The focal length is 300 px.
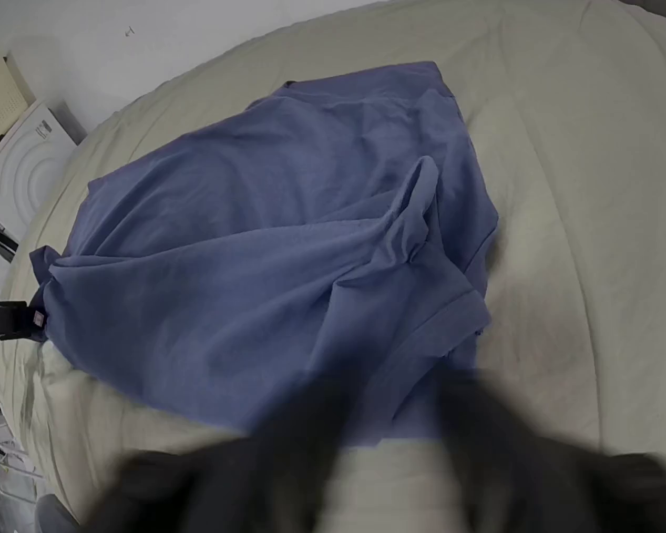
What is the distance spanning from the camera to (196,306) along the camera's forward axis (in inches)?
8.55

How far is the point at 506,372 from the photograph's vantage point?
0.425ft

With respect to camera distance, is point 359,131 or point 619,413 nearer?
point 619,413

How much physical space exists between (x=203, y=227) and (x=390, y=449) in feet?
0.724

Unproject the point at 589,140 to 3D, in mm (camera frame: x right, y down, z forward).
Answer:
(205, -100, 164)

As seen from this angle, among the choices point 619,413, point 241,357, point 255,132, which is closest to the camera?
point 619,413

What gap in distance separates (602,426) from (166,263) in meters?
0.313

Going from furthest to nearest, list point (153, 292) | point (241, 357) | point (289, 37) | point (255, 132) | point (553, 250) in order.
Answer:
1. point (289, 37)
2. point (255, 132)
3. point (153, 292)
4. point (241, 357)
5. point (553, 250)

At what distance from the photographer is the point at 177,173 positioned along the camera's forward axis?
0.307m

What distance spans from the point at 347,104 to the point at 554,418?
11.34 inches

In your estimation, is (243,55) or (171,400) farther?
(243,55)

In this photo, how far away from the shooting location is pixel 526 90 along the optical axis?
21.3cm

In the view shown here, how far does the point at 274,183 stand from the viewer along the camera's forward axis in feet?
0.802

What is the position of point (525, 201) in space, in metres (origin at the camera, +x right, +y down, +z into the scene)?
(0.127, -0.042, 0.166)

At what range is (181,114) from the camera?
19.07 inches

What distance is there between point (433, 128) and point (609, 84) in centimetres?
22.9

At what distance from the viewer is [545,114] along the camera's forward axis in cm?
19.1

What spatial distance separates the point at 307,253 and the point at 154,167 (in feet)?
0.866

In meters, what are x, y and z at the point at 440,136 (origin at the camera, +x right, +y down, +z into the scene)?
(0.078, -0.097, 0.197)

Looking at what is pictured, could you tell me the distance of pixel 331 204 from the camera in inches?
8.28

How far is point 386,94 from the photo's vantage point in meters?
0.247

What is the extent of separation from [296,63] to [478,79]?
315mm

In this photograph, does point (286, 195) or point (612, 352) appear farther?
point (286, 195)
